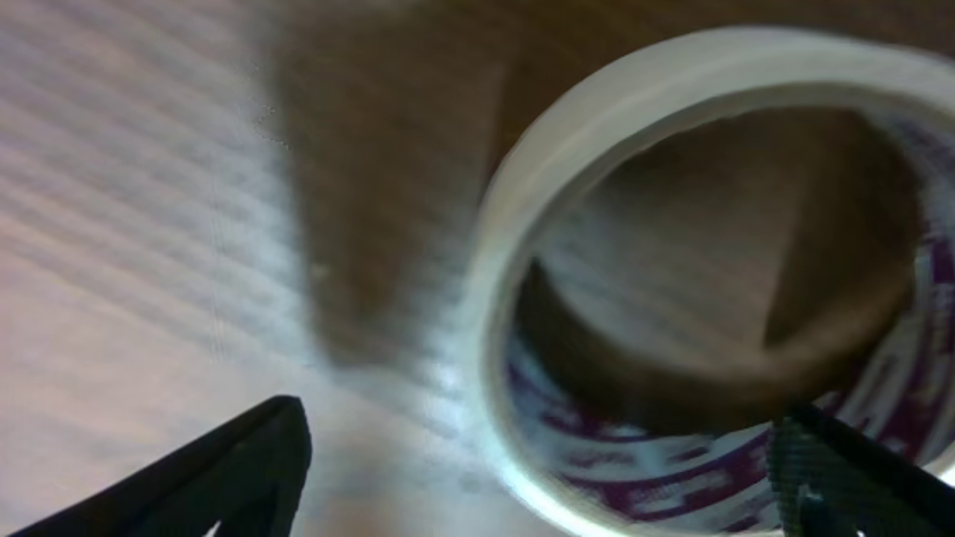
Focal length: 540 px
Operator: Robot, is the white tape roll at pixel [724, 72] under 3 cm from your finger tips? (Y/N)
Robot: N.
